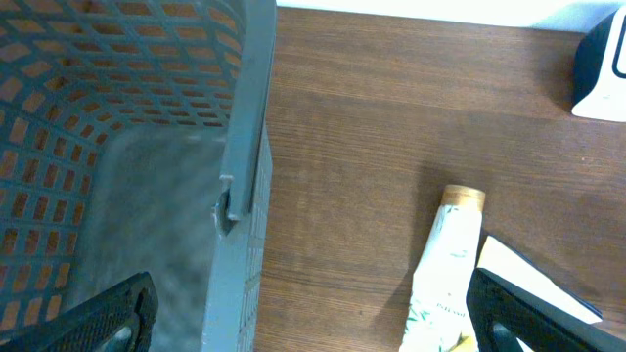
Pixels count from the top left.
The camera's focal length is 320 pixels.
- Is distance camera to the spot at [558, 161] smaller than 0.98 metres?
- yes
- How far is the spot at [309, 63] from me, looking through this camera? Measure in m. Round it.
- approx. 0.49 metres
- Distance, the basket at [117, 147] to the spot at [302, 299]? Measure in m. Round it.
- approx. 0.32 metres
- Is the spot at [62, 133] more remote from the camera than the spot at [101, 178]?
- no
